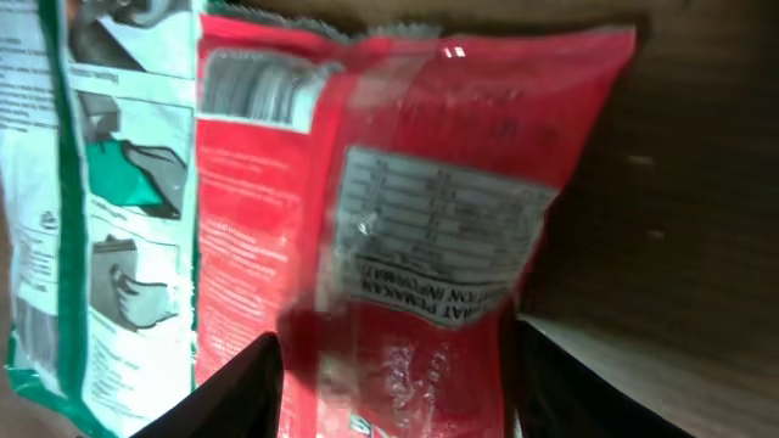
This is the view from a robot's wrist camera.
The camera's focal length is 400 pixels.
Imagine someone sliding the barcode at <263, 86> over to the red bag at <391, 146>. Right or left, in the image? Answer: Right.
I need the gripper to get away from the red bag at <391, 146>. In the image, should it go down or up? Answer: Down.
